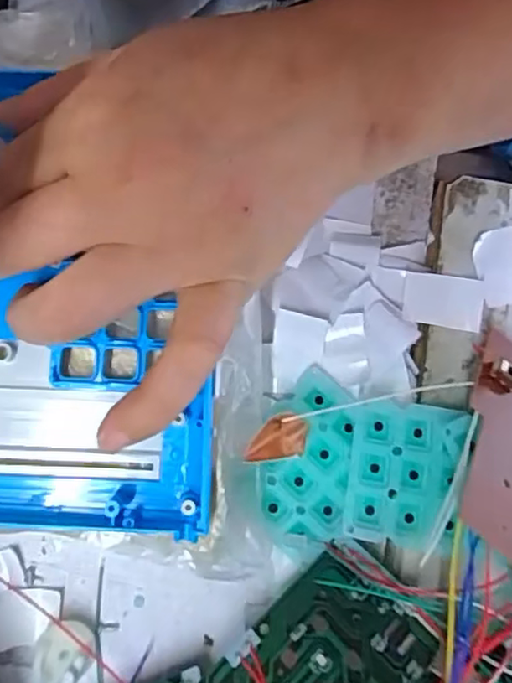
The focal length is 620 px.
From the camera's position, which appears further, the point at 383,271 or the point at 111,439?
the point at 383,271

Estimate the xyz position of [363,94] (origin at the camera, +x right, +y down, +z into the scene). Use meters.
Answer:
(0.031, -0.073, 0.177)

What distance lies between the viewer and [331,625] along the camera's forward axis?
23.8 centimetres

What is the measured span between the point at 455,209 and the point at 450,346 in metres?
0.06

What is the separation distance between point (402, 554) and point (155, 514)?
9.5 centimetres

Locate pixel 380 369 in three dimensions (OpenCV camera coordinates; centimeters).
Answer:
(4.7, 0.8, 25.6)

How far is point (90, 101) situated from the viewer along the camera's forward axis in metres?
0.16

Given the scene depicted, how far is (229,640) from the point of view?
10.21 inches

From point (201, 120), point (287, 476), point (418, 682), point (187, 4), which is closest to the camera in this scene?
point (201, 120)

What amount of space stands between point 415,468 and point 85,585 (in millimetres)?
134

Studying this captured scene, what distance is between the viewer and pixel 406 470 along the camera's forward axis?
0.25 meters

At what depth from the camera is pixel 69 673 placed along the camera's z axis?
0.806ft

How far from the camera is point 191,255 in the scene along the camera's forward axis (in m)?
0.18

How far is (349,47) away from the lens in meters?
0.18

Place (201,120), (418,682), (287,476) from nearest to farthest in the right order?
(201,120) < (418,682) < (287,476)

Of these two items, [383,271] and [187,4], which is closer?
[383,271]

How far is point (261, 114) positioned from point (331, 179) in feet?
0.10

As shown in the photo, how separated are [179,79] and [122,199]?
38 mm

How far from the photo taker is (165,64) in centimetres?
16.7

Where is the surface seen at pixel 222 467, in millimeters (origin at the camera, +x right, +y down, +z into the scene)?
(-13, 41, 227)

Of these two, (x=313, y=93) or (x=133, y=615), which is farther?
(x=133, y=615)

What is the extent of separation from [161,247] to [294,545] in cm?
13.6

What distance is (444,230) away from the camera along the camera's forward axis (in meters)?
0.26
